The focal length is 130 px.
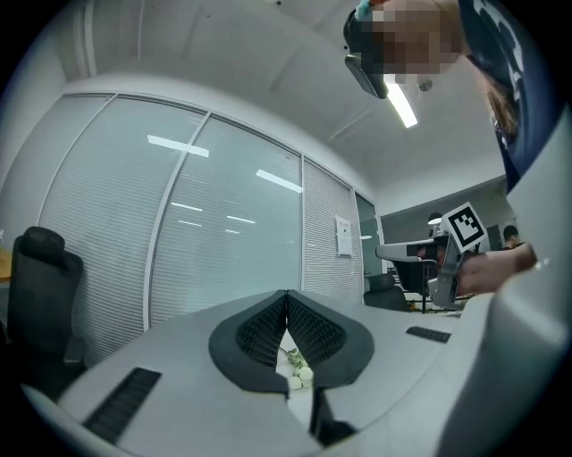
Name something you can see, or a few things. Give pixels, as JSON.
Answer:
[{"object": "flowers", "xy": [297, 370]}]

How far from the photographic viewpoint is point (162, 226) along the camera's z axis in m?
0.65

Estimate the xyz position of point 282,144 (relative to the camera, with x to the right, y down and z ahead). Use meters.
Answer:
(-0.020, -0.894, 1.358)

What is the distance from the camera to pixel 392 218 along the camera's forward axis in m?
2.55

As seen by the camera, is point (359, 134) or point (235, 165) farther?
point (359, 134)

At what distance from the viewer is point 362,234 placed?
6.488 ft

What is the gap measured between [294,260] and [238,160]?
0.97 m

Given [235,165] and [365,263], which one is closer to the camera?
[235,165]

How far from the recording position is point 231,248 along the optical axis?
0.86 metres

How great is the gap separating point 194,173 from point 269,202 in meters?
0.62

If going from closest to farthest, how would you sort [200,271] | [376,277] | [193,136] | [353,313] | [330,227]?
[353,313] → [200,271] → [193,136] → [376,277] → [330,227]

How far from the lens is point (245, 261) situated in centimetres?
89.1

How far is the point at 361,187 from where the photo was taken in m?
2.29

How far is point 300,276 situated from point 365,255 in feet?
4.55

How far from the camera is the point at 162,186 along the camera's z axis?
26.80 inches

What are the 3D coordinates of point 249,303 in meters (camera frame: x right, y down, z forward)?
(-0.023, 0.052, 0.080)

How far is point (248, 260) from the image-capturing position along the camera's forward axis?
0.91 m

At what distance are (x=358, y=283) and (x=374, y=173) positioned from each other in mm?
2526
